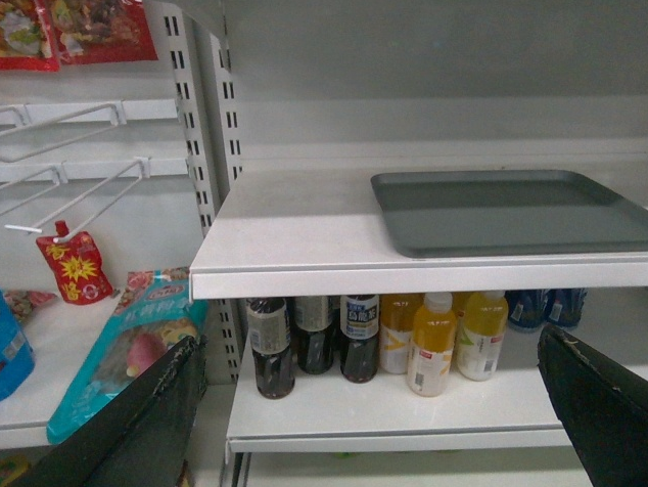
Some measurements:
If you measured from the camera, how much farther would pixel column 620, row 202 be than pixel column 181, row 449, in cm?
It's 48.3 cm deeper.
If you measured from the camera, how much farther would pixel column 117, row 384 be than pixel column 351, row 266, in cm?
It's 11.3 cm deeper.
If you measured from the camera, how much farther would pixel column 79, row 130 be than pixel column 225, row 219, in cm?
It's 12.1 cm deeper.
the depth at pixel column 315, row 386, in cm?
69.4 cm.
What's the 3D distance pixel column 225, row 219 to pixel column 315, row 386, in cm?
~32.1 cm
